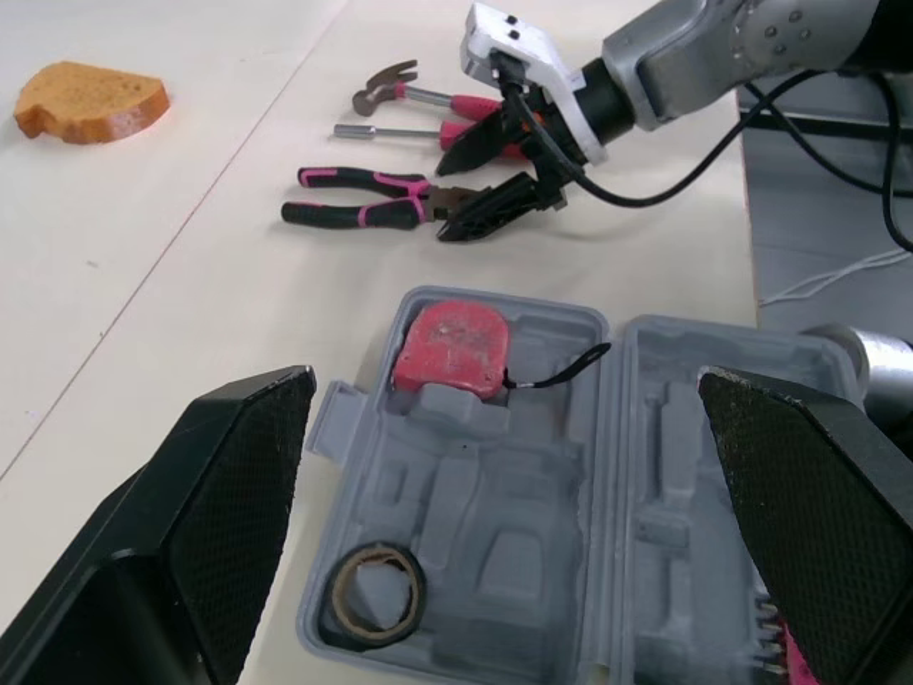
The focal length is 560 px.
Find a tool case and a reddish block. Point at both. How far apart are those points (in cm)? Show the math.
Tool case: at (562, 514), depth ≈ 26.5 cm
Reddish block: at (454, 348), depth ≈ 30.4 cm
Gap across the image ≈ 9.3 cm
Depth gap = 30.4 - 26.5 = 3.9 cm
Distance = sqrt(gap across the image^2 + depth gap^2) = sqrt(9.3^2 + 3.9^2) = 10.1 cm
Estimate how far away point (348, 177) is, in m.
0.401
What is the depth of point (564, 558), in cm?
25.1
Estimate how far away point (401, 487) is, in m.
0.274
